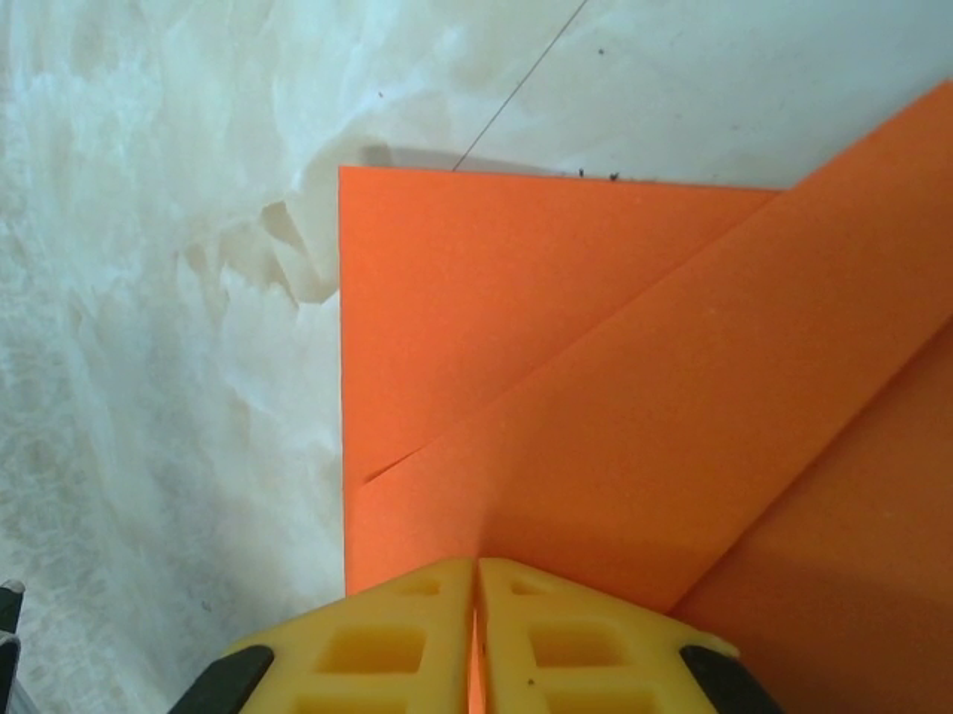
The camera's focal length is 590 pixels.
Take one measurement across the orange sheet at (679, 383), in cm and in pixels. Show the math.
Real size ≈ 2.7 cm
Edge pixels: (627, 303), (761, 511)
Size in pixels = √((761 - 627)² + (511 - 303)²) = 247 px
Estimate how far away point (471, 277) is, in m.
0.08
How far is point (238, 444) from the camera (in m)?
0.14
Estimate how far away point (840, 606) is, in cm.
6.1
